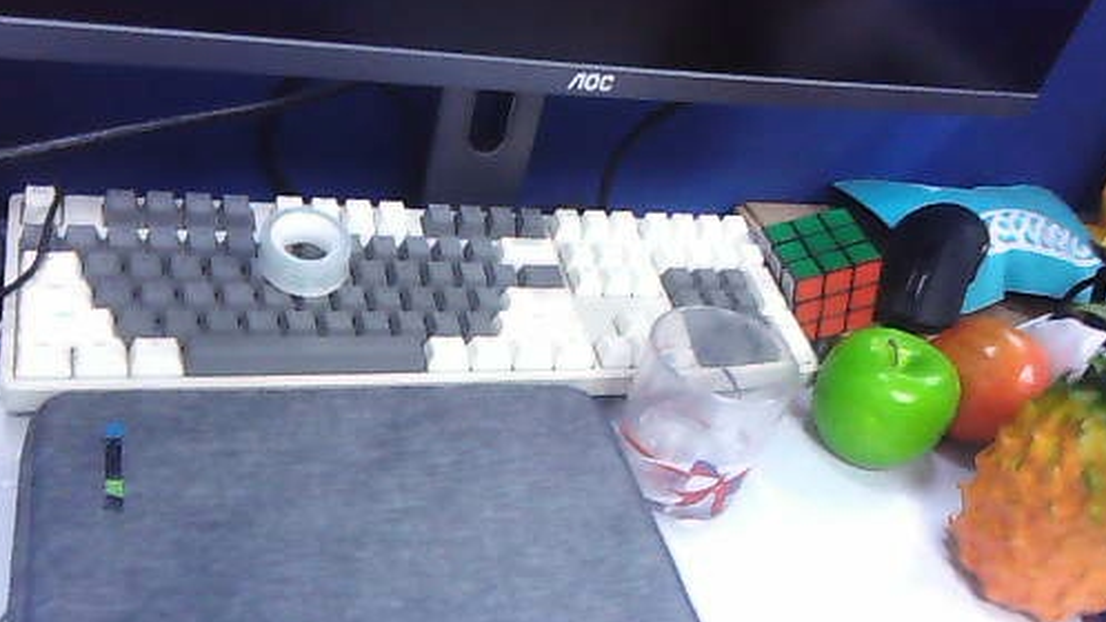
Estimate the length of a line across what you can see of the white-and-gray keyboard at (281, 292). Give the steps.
Physical span ≈ 42.6 cm
Endpoints: (7, 301), (771, 278)
Span in pixels = sqrt((771 - 7)^2 + (301 - 278)^2) = 764 px
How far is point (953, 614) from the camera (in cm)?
53.3
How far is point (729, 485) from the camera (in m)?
0.520
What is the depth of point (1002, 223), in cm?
72.9
